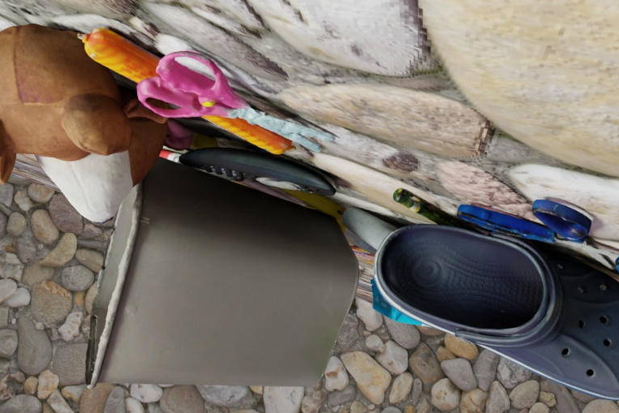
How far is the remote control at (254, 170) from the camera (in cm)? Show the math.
Edges: (179, 156), (333, 184)
Real size across the line of sight ≈ 13.7 cm
Size in pixels = sqrt((333 - 179)^2 + (184 - 156)^2) = 157 px
Focal length ≈ 740 px
Distance = focal length * real size / size in pixels = 740 * 13.7 / 157 = 64.6 cm
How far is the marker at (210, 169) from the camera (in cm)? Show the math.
Edges: (161, 151), (245, 178)
Real size across the line of sight ≈ 9.7 cm
Size in pixels = sqrt((245 - 161)^2 + (178 - 151)^2) = 88 px
Distance = focal length * real size / size in pixels = 740 * 9.7 / 88 = 81.6 cm
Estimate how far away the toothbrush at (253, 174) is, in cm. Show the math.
Edges: (187, 150), (343, 207)
Real size across the line of sight ≈ 16.4 cm
Size in pixels = sqrt((343 - 187)^2 + (207 - 150)^2) = 166 px
Distance = focal length * real size / size in pixels = 740 * 16.4 / 166 = 73.1 cm
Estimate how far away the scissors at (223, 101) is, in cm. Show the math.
Edges: (137, 92), (334, 137)
Real size across the line of sight ≈ 13.4 cm
Size in pixels = sqrt((334 - 137)^2 + (137 - 92)^2) = 202 px
Distance = focal length * real size / size in pixels = 740 * 13.4 / 202 = 49.1 cm
